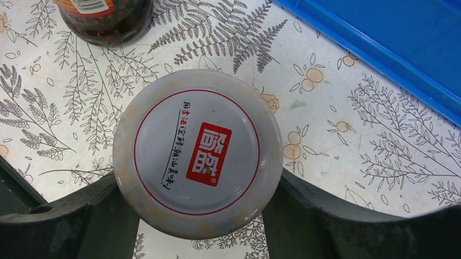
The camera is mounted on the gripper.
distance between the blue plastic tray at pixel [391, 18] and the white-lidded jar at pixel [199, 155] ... 15.5 centimeters
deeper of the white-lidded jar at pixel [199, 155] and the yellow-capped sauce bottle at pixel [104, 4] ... the yellow-capped sauce bottle
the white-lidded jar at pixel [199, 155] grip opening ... 6.0 centimeters
